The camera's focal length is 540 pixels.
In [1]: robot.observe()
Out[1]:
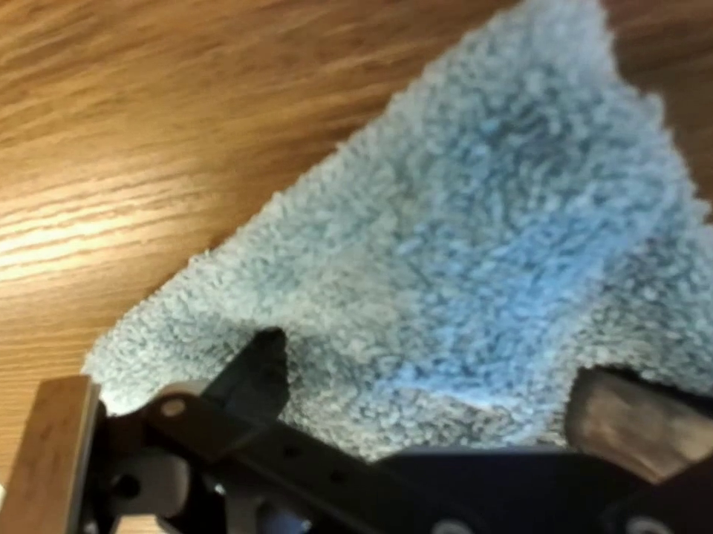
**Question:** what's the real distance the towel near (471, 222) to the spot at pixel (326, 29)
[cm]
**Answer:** roughly 4.8 centimetres

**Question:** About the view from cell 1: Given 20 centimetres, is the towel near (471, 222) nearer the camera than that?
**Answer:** yes

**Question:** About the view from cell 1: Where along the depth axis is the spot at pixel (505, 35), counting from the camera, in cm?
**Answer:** roughly 9.9 centimetres

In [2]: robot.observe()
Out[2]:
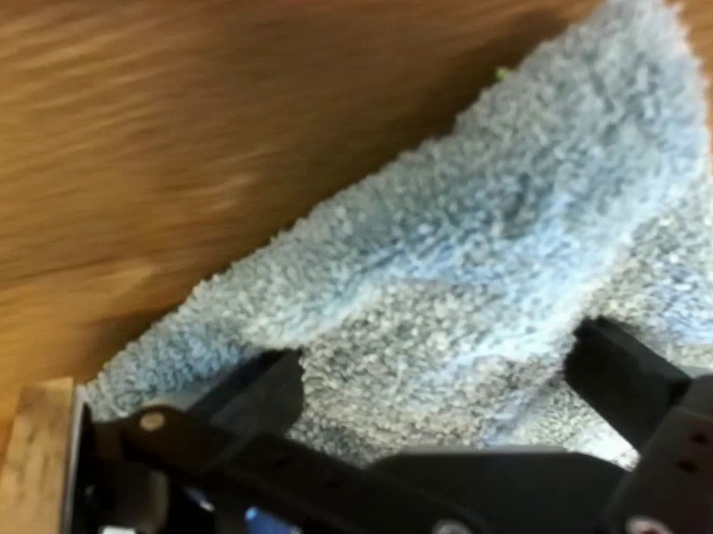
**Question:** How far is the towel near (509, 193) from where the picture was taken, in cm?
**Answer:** roughly 11.2 centimetres

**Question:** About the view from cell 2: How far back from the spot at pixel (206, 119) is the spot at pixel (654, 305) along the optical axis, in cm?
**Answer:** roughly 3.2 centimetres

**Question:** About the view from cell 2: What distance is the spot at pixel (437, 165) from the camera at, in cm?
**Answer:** roughly 11.3 centimetres

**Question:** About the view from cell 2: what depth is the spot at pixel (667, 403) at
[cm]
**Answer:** roughly 11.5 centimetres

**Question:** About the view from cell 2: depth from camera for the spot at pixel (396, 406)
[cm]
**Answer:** roughly 14.1 centimetres

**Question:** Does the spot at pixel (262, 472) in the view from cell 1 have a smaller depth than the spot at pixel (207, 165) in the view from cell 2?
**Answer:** yes

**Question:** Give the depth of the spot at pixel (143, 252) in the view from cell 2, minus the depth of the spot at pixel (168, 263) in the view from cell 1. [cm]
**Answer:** -2.9 centimetres

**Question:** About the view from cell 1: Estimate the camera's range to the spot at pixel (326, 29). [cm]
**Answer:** roughly 10.7 centimetres

